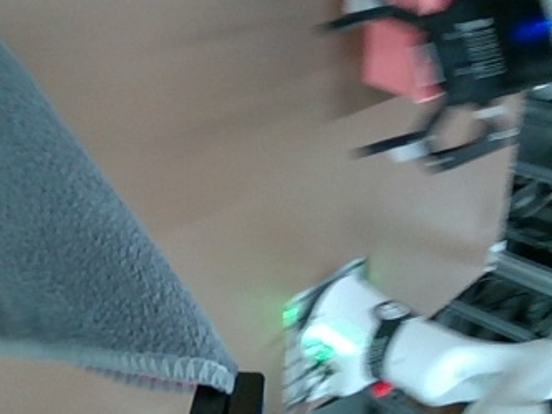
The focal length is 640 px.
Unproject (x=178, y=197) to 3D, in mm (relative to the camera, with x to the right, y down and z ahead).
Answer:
(-113, -12, 744)

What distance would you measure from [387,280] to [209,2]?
2.120ft

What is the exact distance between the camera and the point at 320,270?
1.00 metres

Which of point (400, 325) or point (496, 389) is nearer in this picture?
point (496, 389)

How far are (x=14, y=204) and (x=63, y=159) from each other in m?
0.02

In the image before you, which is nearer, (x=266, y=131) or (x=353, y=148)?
(x=266, y=131)

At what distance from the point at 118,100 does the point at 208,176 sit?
0.529ft

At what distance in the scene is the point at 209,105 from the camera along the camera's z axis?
2.405 feet

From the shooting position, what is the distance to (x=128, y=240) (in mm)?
178

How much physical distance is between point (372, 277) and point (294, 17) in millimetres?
503

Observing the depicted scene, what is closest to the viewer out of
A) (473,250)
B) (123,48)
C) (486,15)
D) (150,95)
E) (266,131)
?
(486,15)

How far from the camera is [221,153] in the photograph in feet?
2.53

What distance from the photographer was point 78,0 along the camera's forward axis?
22.82 inches

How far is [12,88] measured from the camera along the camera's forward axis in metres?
0.22

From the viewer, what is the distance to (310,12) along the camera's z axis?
0.80m

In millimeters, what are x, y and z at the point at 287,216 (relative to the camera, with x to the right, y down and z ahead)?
(16, 11, 896)

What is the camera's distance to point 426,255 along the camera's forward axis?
123.9 cm

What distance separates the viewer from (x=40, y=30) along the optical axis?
564 mm

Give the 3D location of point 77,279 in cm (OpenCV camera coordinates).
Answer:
(-5.3, 1.9, 17.2)

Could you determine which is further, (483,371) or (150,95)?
(483,371)

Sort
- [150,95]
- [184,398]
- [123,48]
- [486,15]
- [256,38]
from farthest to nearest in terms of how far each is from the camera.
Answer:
[184,398]
[256,38]
[150,95]
[123,48]
[486,15]

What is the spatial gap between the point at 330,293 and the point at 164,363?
88.1 centimetres

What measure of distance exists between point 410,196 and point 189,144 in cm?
51.8
